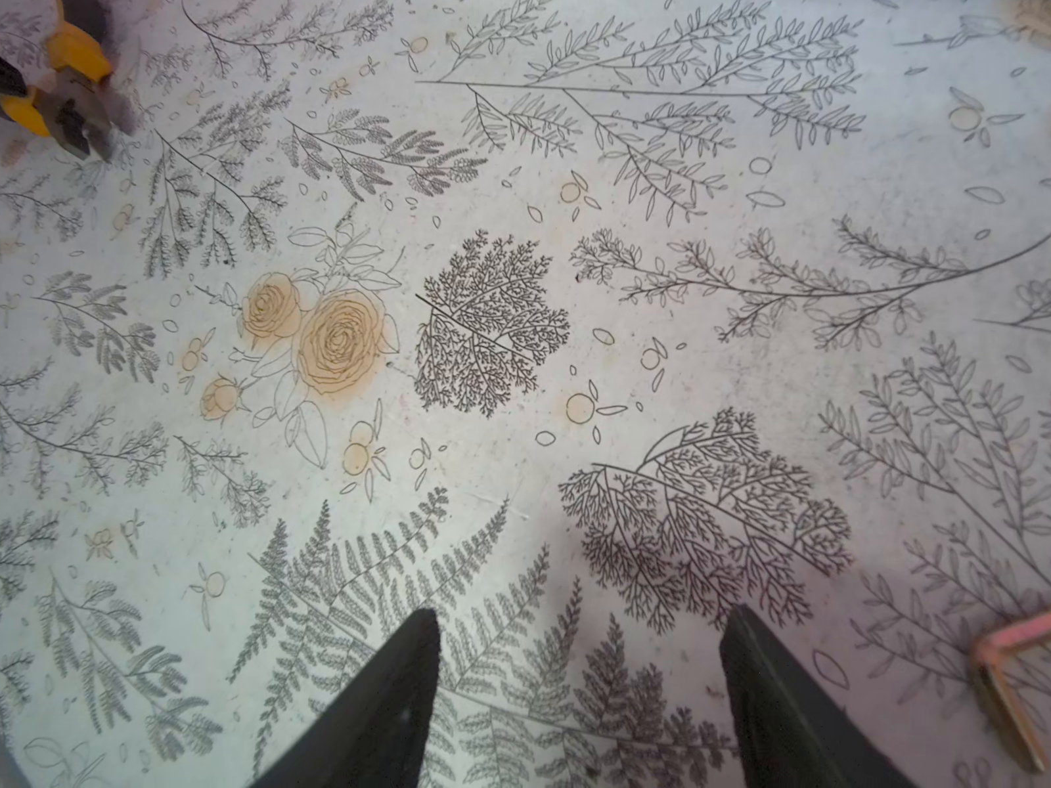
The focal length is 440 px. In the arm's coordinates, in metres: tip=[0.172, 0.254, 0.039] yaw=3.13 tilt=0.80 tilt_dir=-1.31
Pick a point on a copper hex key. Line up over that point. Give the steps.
Copper hex key: at (1046, 630)
Spot straight below the gripper: (606, 611)
Offset right in the picture ≈ 0.096 m
Offset up in the picture ≈ 0.000 m
Picture right, in the arm's axes = (cos(yaw), sin(yaw)) = (cos(3.13), sin(3.13)) = (-1.000, 0.012)
Picture up, in the arm's axes = (-sin(yaw), cos(yaw)) = (-0.012, -1.000)
Move = offset right * picture right + offset up * picture up = 0.096 * (-1.000, 0.012) + 0.000 * (-0.012, -1.000) = (-0.096, 0.001) m
Goal = tip + move = (0.172, 0.254) + (-0.096, 0.001) = (0.076, 0.255) m
Distance to move = sqrt((-0.096)^2 + 0.001^2) = 0.096 m
Lined up before the move (within 0.02 m)? 0.096 >= 0.02, so no
